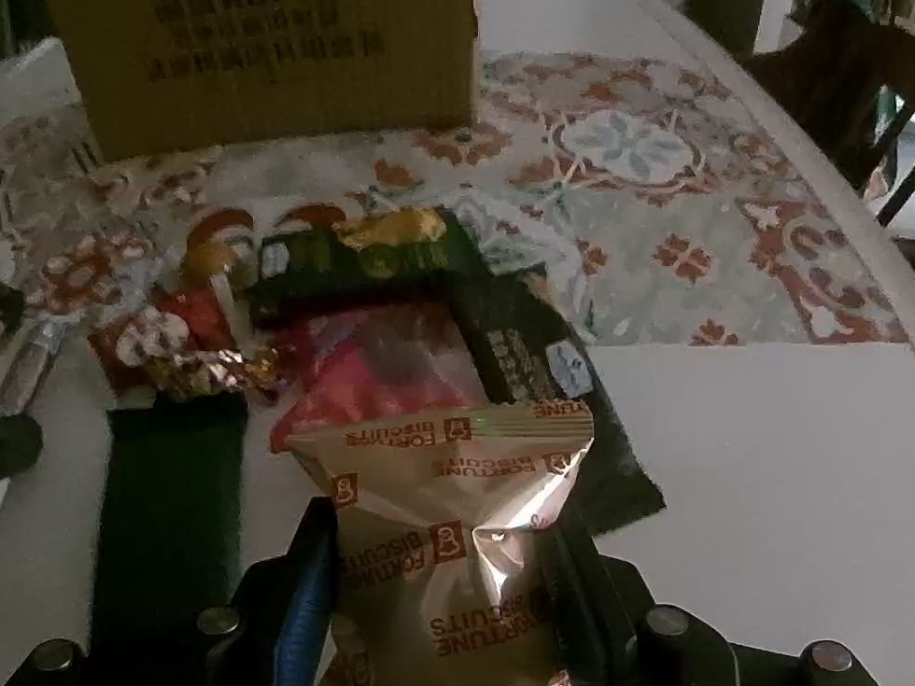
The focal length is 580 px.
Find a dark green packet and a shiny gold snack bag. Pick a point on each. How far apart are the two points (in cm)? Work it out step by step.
Dark green packet: pixel (403, 255), depth ≈ 20.7 cm
Shiny gold snack bag: pixel (444, 671), depth ≈ 9.0 cm
Gap in the image plane ≈ 9.3 cm
Depth gap = 20.7 − 9.0 = 11.7 cm
Total distance = √(gap in the image plane² + depth gap²) = √(9.3² + 11.7²) = 14.9 cm
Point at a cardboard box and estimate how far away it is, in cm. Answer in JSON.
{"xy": [279, 2], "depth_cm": 23.4}
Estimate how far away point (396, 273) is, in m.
0.201
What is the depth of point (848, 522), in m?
0.148
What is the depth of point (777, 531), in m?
0.149
